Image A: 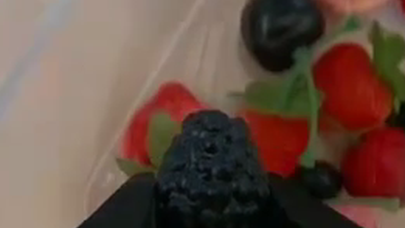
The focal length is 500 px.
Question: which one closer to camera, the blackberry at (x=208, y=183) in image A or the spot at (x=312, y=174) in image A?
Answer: Looks like the blackberry at (x=208, y=183) in image A.

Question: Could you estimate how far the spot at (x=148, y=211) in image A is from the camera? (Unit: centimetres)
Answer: 8.3 centimeters or so.

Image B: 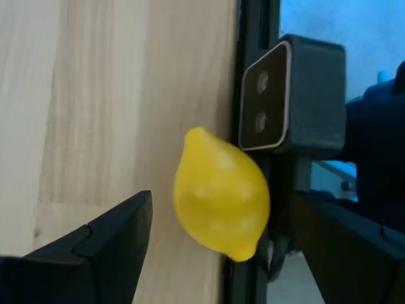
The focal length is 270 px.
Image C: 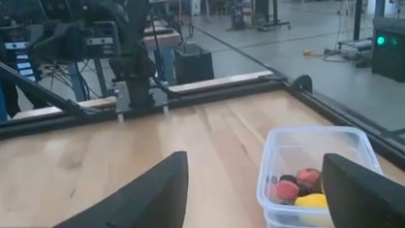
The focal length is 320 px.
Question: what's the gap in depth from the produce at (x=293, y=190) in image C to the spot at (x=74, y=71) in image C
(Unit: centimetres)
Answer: Roughly 167.6 centimeters farther from the camera.

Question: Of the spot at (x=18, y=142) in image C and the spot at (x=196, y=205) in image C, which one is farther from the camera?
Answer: The spot at (x=18, y=142) in image C is further away.

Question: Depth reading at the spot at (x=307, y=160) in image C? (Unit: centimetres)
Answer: About 43.5 centimeters from the camera.

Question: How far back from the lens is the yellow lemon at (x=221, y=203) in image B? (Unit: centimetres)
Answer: 11.3 centimeters, roughly.

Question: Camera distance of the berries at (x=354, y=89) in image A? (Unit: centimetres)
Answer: Maybe 14.8 centimeters.

